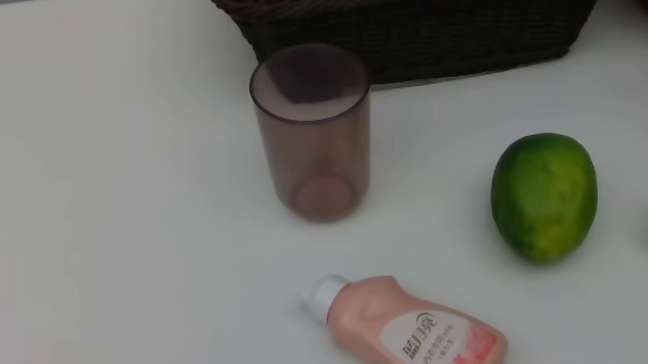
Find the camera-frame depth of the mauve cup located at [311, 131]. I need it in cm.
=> 38.8 cm
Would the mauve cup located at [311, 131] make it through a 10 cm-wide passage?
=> yes
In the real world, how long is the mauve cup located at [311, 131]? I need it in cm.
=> 11.1 cm
